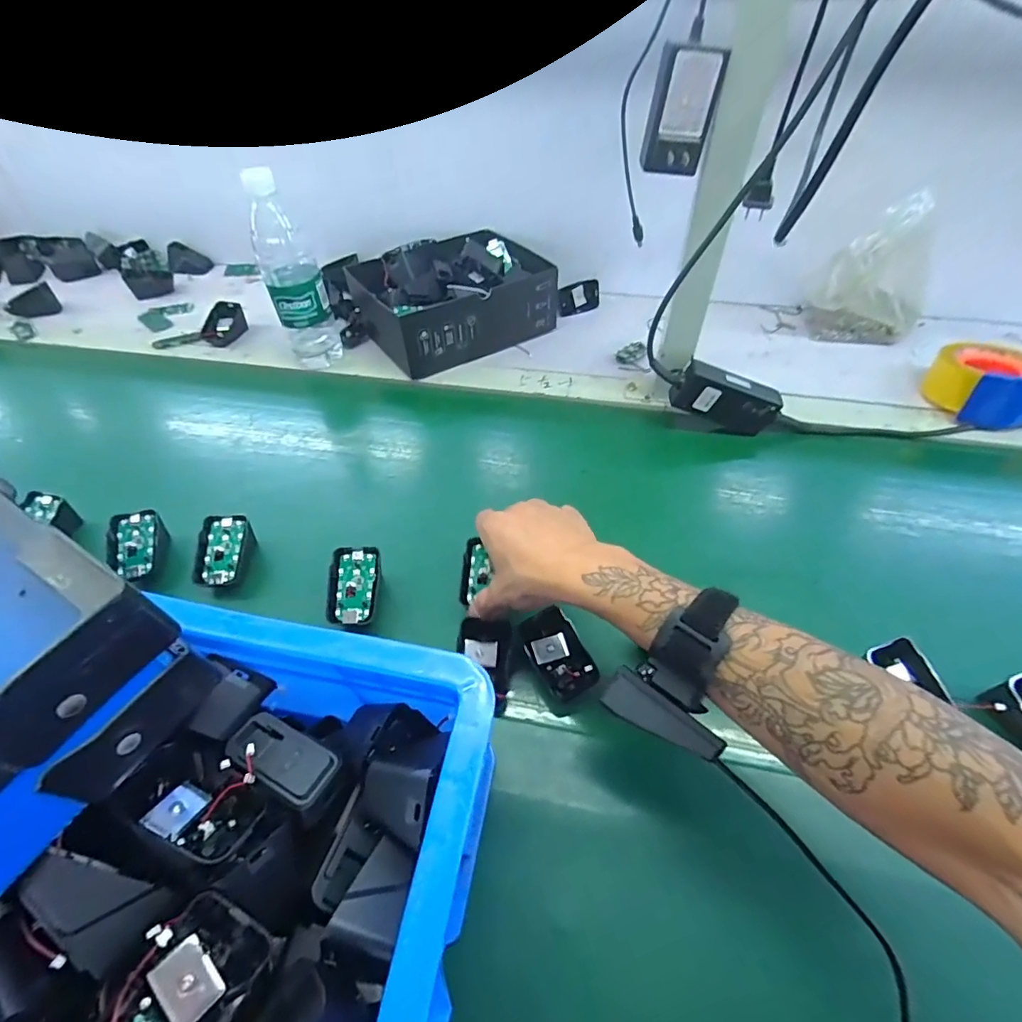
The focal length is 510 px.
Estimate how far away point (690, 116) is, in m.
0.394
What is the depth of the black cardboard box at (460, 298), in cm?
71.9
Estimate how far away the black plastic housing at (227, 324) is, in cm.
74.4
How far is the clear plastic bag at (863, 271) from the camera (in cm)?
65.3
